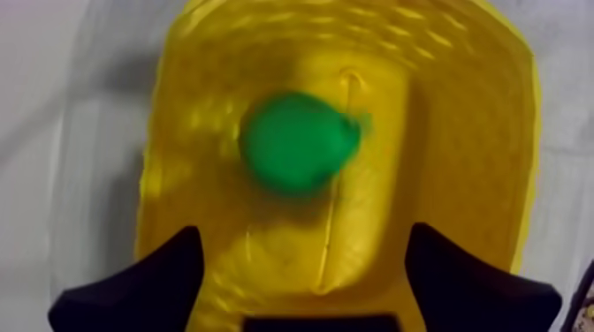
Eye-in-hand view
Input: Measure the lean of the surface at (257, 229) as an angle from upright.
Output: 86 deg
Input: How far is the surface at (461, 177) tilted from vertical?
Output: 15 deg
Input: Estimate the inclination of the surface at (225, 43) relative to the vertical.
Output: 9 deg
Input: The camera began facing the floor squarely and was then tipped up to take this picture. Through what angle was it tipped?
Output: 5 deg
